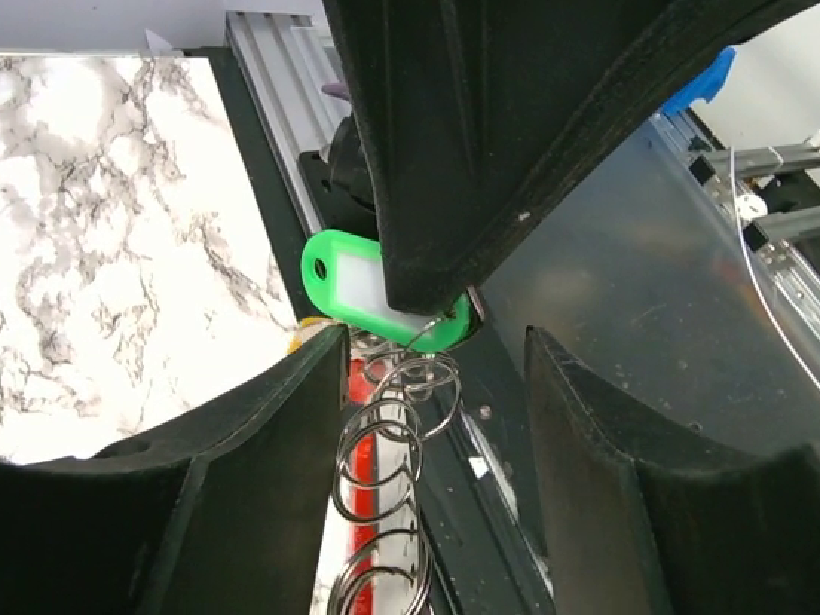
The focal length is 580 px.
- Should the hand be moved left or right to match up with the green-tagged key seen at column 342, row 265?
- Left
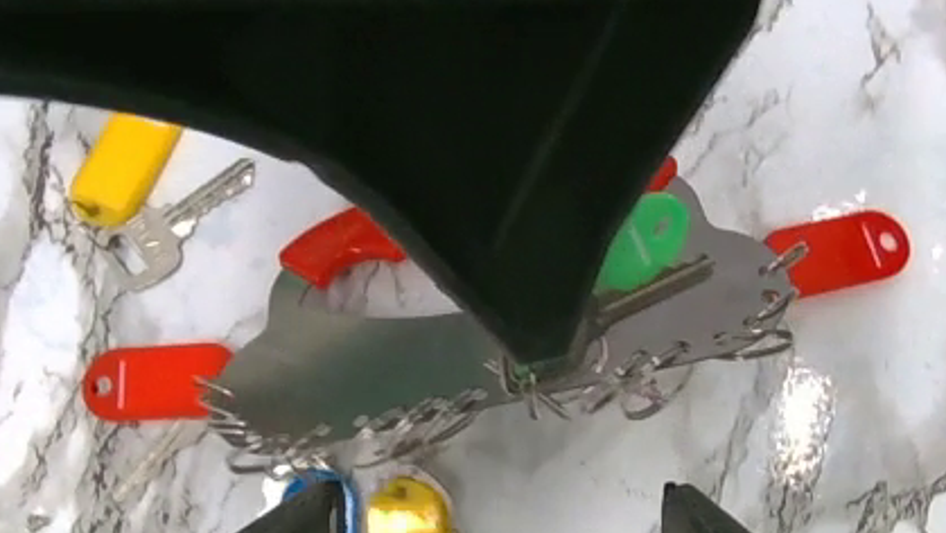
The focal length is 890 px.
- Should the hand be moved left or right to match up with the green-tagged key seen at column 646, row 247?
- Right
